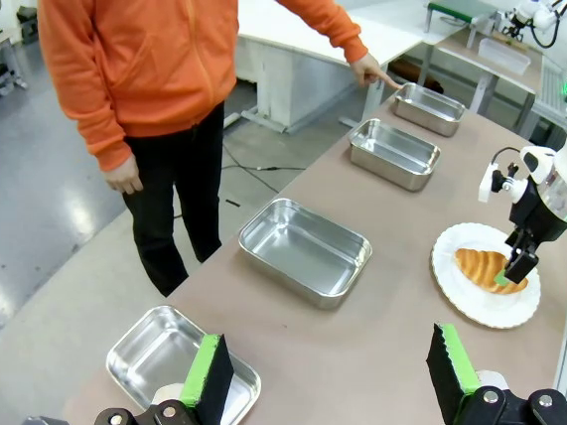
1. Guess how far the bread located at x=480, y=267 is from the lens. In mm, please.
approximately 562 mm
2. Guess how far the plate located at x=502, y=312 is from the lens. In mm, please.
approximately 529 mm
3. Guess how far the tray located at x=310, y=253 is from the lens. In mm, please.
approximately 582 mm
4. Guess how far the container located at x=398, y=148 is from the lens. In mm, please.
approximately 780 mm
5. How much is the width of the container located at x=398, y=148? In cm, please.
approximately 19.5 cm
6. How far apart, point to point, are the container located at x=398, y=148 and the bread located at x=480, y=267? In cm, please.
approximately 34.7 cm
